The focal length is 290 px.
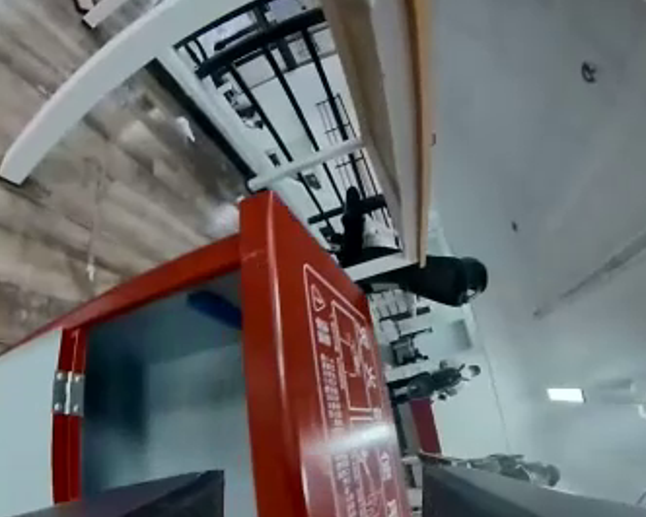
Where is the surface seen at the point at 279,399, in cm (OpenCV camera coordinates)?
(-2.1, 6.5, 12.5)

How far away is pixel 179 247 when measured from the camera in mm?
917

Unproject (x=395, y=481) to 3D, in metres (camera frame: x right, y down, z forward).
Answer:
(0.066, 0.192, 0.206)

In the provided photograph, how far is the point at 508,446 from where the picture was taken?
13.968 feet

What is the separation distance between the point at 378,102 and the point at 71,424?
29.72 inches

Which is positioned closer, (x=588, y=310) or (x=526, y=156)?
(x=588, y=310)

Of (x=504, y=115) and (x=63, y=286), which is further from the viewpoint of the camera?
(x=504, y=115)

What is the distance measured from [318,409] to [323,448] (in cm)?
2.1

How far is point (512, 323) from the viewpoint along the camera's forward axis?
5.43m

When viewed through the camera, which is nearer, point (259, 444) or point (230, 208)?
point (259, 444)

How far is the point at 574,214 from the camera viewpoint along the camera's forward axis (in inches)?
132.22

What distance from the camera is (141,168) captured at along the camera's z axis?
0.85 metres

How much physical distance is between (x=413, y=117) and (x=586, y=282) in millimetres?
4571

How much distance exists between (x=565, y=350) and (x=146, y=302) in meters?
6.18

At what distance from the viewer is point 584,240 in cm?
328.0

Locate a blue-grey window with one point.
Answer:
[154, 399]

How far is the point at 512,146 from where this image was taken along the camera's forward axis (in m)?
4.24

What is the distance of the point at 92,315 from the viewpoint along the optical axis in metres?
0.22
